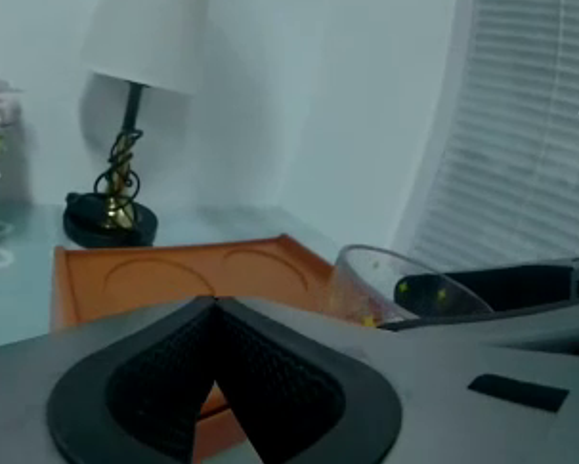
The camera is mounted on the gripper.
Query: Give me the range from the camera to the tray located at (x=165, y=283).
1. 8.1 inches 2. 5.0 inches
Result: 1.
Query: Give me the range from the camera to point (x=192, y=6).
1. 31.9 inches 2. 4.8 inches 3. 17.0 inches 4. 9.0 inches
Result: 4.
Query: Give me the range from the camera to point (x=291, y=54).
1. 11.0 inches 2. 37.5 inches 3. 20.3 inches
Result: 3.
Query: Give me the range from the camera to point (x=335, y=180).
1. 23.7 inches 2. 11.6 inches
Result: 1.
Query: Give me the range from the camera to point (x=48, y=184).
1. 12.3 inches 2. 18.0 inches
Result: 1.
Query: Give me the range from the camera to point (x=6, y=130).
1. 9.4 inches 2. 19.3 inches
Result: 1.
